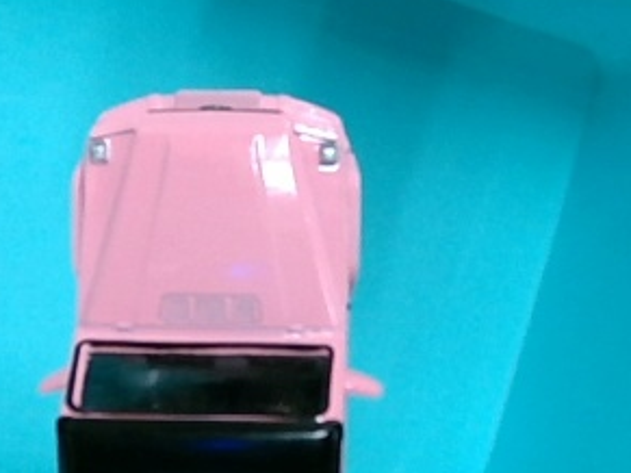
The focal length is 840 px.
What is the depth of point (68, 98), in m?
0.258
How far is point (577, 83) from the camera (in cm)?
30.4
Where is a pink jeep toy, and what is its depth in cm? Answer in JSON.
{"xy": [215, 196], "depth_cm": 15.0}
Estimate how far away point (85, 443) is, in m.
0.127
